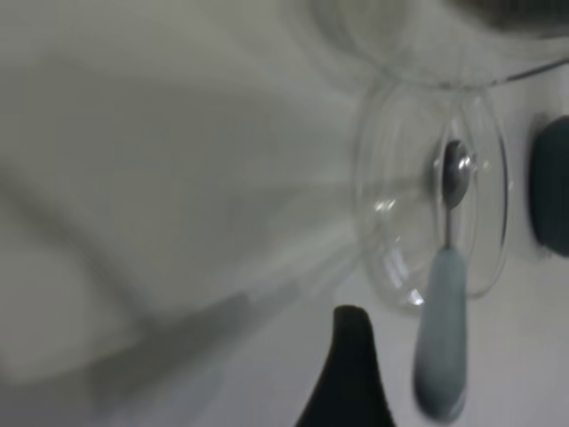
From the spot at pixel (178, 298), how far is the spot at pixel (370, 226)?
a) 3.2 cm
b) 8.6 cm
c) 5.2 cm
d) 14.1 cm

b

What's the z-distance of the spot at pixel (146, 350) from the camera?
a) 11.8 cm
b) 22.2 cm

a

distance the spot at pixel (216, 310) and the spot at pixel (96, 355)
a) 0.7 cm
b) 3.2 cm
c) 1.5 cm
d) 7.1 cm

b

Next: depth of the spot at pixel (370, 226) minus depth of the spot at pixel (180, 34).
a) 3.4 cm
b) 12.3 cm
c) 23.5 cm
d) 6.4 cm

d

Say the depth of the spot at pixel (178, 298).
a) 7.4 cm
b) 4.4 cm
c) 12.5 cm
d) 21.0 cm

c

